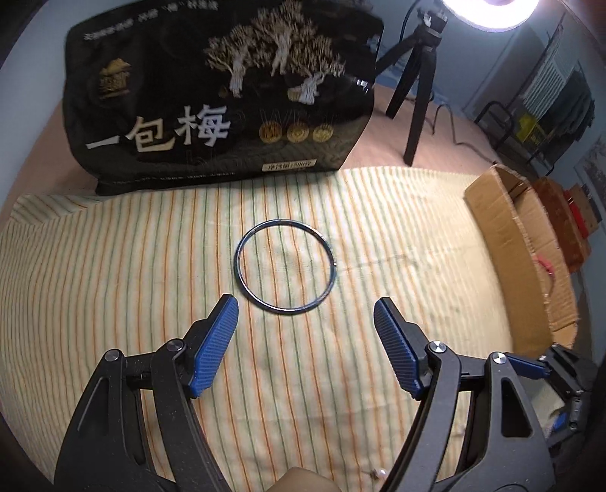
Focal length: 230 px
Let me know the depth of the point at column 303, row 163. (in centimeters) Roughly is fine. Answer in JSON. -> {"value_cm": 19}
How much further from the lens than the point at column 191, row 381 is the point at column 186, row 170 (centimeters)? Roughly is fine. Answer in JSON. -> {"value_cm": 10}
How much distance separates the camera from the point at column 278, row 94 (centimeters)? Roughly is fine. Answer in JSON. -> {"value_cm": 14}
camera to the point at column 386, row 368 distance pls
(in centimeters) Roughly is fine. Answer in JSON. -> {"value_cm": 14}
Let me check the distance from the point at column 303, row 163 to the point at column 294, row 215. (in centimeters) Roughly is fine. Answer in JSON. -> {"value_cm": 5}
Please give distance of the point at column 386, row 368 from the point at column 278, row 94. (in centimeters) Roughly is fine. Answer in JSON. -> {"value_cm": 20}
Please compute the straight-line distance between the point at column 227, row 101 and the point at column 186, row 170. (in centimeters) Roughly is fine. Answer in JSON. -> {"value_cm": 6}
